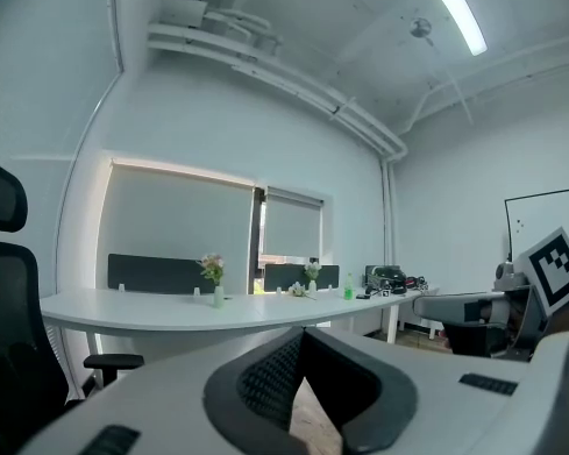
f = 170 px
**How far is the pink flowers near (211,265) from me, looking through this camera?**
0.88 meters

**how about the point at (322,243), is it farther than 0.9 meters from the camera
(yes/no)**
yes

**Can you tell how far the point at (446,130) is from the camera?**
1.77 meters

